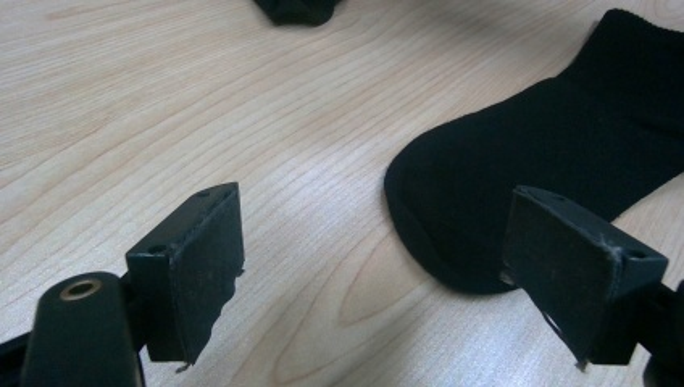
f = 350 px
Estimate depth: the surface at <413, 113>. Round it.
0.18 m
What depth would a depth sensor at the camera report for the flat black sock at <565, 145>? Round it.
0.18 m
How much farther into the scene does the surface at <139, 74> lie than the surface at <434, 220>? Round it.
0.03 m
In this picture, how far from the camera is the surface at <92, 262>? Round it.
0.12 m
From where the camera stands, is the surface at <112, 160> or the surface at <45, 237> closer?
The surface at <45, 237>
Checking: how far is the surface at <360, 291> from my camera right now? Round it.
0.13 m
